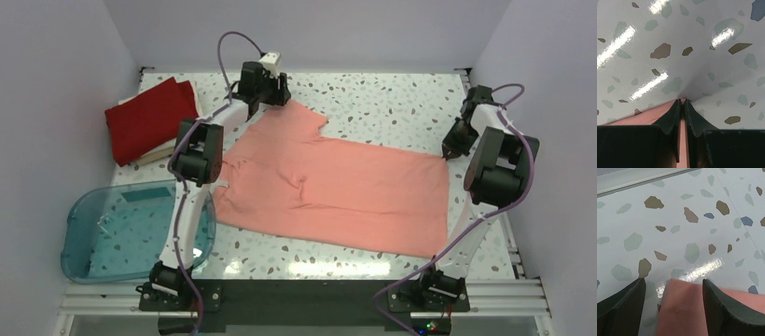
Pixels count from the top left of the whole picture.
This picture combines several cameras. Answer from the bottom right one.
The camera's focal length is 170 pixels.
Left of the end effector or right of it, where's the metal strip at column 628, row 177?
Left, no doubt.
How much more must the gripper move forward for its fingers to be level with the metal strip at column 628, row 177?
That'd be 0.101m.
